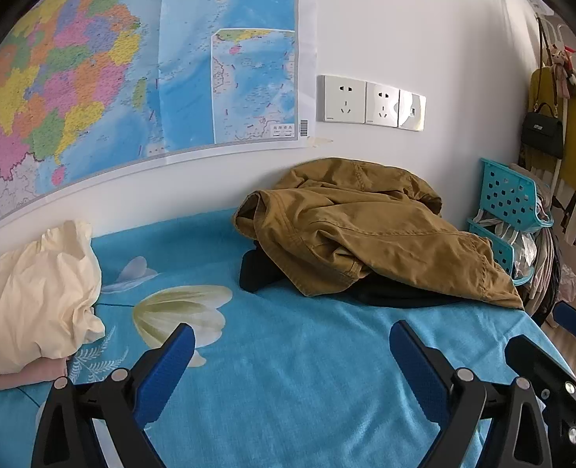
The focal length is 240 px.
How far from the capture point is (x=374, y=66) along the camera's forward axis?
0.34m

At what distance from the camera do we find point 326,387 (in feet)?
0.60

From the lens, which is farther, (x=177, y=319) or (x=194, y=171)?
(x=194, y=171)

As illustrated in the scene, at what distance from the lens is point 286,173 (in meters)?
0.39

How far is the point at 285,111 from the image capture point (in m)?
0.34

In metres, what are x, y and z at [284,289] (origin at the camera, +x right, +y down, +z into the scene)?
(-0.004, 0.069, 0.292)

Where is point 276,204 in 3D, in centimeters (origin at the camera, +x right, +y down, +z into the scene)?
(-1.5, -3.6, 29.9)

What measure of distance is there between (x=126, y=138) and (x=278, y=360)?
13.75 inches

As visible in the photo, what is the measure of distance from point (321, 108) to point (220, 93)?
0.16 meters

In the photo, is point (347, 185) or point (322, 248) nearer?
point (322, 248)

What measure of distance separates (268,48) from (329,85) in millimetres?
116

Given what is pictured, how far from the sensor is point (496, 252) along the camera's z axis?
553 mm

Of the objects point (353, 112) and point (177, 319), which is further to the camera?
point (353, 112)

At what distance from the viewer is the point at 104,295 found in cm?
26.6

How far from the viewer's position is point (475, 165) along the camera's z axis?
0.52m

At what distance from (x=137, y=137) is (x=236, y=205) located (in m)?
0.20

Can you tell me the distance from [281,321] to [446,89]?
0.58 m

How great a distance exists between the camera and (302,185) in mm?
366

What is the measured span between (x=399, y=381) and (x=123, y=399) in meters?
0.23

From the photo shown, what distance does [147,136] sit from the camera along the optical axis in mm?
284

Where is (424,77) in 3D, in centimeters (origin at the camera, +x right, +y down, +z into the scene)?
(28.0, -33.6, 36.3)
